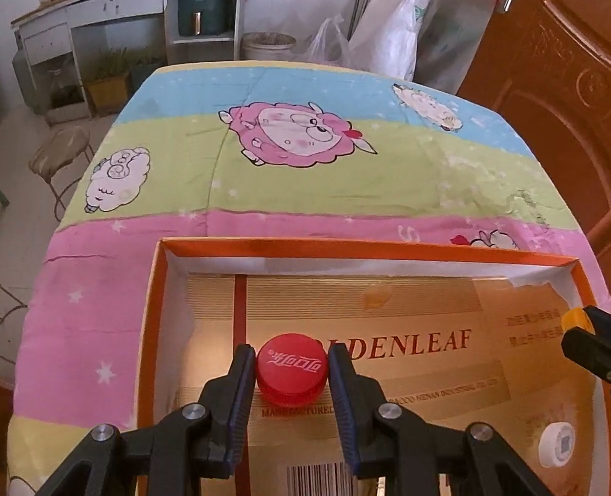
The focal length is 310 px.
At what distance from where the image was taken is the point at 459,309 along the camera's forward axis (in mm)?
168

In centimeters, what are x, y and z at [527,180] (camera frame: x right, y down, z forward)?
(27.1, -8.9, 29.7)

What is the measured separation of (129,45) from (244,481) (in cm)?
188.5

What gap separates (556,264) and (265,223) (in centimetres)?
22.3

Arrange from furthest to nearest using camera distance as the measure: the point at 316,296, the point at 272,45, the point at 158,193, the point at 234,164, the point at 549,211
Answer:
the point at 272,45, the point at 549,211, the point at 234,164, the point at 158,193, the point at 316,296

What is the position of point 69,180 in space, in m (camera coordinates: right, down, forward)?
(-1.005, -0.317, 1.011)

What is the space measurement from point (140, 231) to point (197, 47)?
1473 millimetres

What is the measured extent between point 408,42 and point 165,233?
1241mm

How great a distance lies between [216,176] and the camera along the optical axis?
0.681 ft

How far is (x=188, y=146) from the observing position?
8.84 inches

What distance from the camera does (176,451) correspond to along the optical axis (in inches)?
2.23

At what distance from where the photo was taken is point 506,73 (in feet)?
1.94

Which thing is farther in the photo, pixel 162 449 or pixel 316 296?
pixel 316 296

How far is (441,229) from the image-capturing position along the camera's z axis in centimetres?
21.0

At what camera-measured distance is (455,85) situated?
1101 millimetres

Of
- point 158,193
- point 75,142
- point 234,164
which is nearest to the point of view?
point 158,193

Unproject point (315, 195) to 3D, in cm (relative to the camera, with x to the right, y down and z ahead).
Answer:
(0.7, -3.6, 20.9)

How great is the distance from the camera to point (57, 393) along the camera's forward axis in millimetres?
104

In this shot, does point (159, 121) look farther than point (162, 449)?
Yes

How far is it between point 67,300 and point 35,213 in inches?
49.49

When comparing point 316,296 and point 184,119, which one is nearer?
point 316,296

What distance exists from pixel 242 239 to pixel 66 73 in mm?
1820

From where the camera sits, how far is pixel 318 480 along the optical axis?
0.343ft
